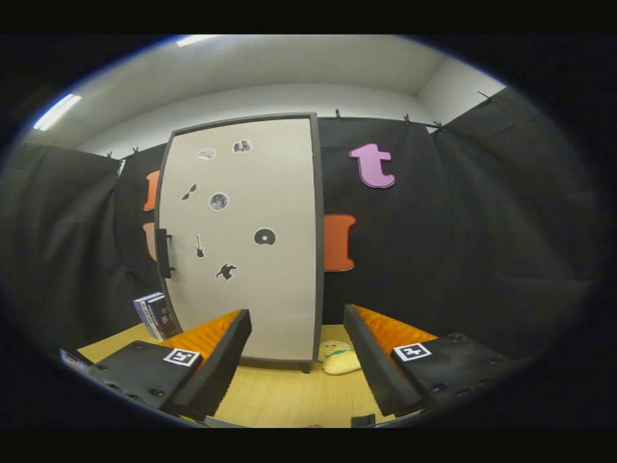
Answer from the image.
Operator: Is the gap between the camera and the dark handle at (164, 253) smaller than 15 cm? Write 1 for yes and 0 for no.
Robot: 0
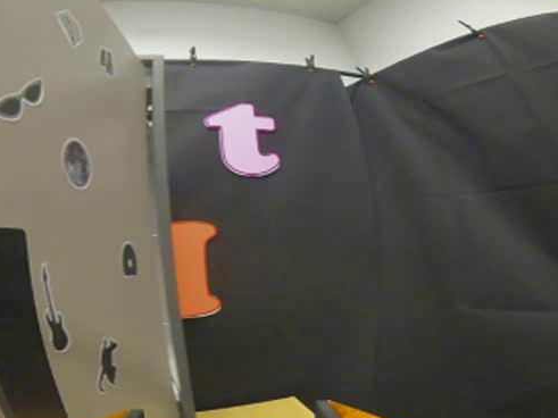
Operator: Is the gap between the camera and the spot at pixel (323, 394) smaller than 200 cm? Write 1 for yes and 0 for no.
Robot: 1
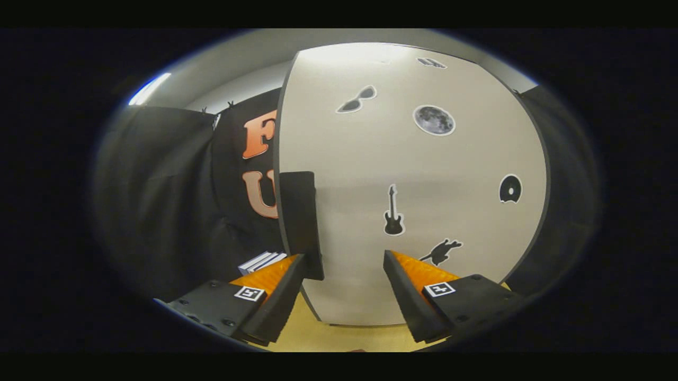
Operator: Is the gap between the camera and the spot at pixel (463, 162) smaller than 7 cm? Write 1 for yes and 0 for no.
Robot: 0
